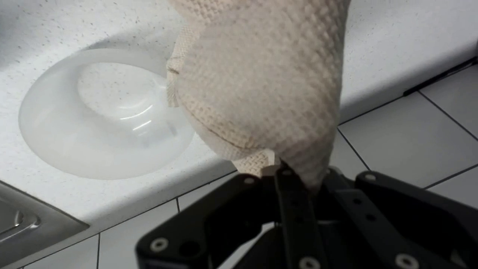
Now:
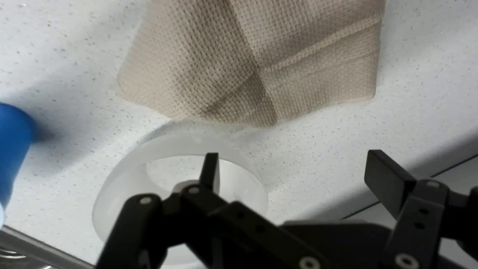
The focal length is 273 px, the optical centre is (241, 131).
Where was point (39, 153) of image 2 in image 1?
out of view
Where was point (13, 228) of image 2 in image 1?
out of view
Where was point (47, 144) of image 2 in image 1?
out of view
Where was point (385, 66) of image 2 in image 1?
hidden
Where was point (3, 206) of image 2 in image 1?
out of view
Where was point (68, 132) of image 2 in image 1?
out of view
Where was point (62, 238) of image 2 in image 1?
out of view
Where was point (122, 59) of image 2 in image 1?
out of view
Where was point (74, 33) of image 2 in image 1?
out of view
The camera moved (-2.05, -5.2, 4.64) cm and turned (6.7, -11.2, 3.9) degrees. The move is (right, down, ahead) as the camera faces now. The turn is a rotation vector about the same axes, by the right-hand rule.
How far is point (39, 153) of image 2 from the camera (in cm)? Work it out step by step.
Match in image 1: out of view, so can't triangulate
Estimated depth ≈ 33.1 cm
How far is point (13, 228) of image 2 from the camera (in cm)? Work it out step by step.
Match in image 1: out of view, so can't triangulate
Estimated depth ≈ 39.8 cm
